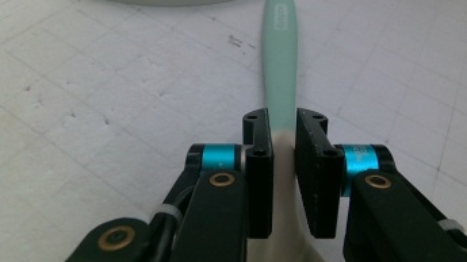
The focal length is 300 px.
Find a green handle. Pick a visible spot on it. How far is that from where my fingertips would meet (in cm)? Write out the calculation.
Where the fingertips would meet: pixel (279, 139), depth ≈ 11.4 cm
Green handle: pixel (280, 27), depth ≈ 15.4 cm
Forward = object depth - fingertip depth = 15.4 - 11.4 = 4.0 cm
Right of the fingertips ≈ 0.4 cm
Down from the fingertips ≈ -5.6 cm
Distance = √(forward² + right² + down²) = √(4.0² + 0.4² + (-5.6)²) = 6.9 cm
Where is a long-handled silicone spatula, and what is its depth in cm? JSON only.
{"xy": [284, 259], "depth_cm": 8.4}
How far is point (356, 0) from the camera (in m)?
0.18
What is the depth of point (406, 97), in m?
0.14
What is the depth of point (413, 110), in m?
0.14
